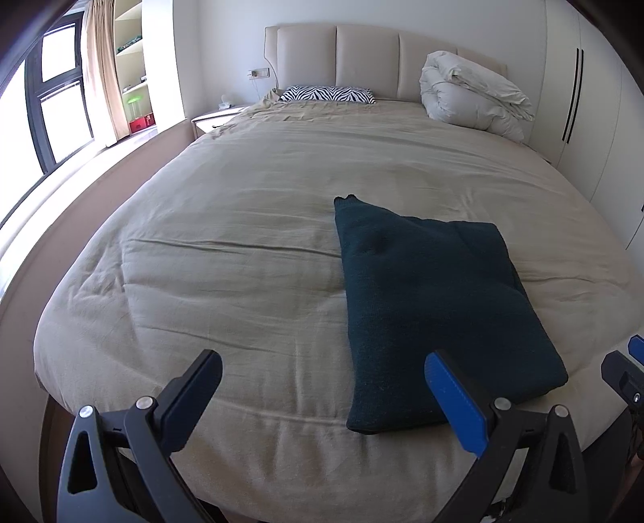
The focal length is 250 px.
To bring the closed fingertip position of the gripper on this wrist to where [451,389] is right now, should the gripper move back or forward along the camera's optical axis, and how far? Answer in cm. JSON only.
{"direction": "back", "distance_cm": 5.2}

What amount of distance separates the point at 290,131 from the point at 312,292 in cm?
64.8

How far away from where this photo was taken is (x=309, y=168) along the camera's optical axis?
0.472m

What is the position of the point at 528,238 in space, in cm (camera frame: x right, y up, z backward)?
(38.5, 6.9, -33.6)

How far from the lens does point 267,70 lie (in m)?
1.383

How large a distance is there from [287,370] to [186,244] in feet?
0.755

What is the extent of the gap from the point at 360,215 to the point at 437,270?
0.395 feet

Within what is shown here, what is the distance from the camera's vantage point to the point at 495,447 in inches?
1.69

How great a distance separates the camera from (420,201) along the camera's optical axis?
390 millimetres

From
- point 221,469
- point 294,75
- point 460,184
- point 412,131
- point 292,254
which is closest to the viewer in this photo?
point 221,469

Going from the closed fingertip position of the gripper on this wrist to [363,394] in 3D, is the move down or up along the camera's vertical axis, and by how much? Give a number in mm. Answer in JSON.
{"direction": "down", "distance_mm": 51}

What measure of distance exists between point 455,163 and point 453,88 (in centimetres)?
81.2

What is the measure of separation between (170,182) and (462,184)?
2.170ft

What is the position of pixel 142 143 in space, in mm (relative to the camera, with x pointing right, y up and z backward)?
(-1083, 794, -1021)

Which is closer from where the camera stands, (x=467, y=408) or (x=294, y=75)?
(x=467, y=408)

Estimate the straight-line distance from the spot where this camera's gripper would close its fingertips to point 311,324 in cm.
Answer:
10.9

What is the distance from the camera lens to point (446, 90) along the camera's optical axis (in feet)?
2.979

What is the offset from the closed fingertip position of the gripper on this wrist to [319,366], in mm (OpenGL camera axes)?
(-2, -46, -78)

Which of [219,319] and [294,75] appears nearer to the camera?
[219,319]

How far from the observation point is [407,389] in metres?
0.159

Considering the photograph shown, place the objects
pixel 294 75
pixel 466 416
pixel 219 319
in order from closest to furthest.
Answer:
pixel 466 416 → pixel 219 319 → pixel 294 75

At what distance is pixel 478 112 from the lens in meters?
0.883

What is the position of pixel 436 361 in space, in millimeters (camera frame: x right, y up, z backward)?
(50, -38, -96)

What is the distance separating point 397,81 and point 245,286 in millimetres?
1822

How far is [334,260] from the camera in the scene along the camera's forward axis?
0.293 meters

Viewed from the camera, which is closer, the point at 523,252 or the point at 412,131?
the point at 523,252

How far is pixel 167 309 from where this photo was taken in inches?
9.32
